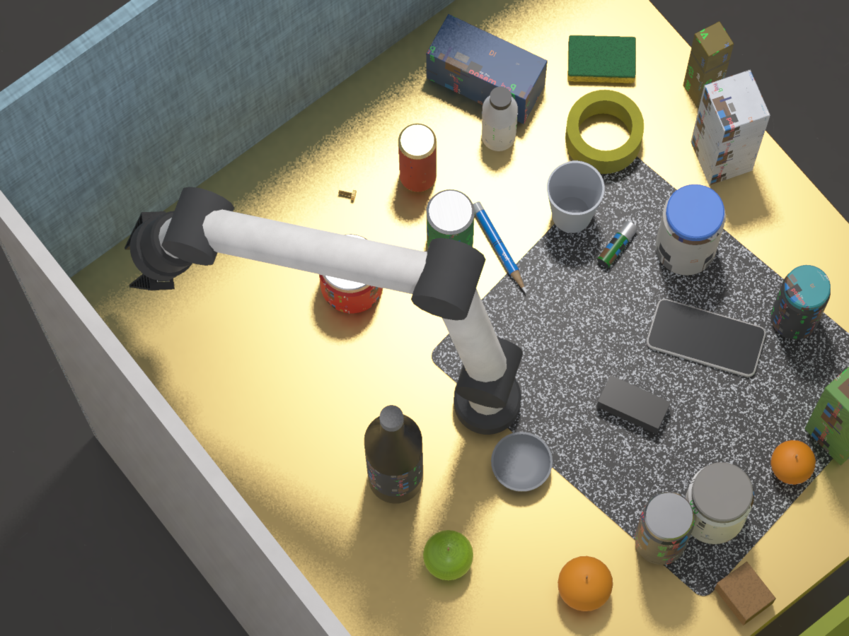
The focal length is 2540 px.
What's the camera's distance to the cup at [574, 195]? 3.6 m.
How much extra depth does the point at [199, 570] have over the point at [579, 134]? Depth difference is 0.6 m.
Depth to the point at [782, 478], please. Somewhere near 3.4 m.
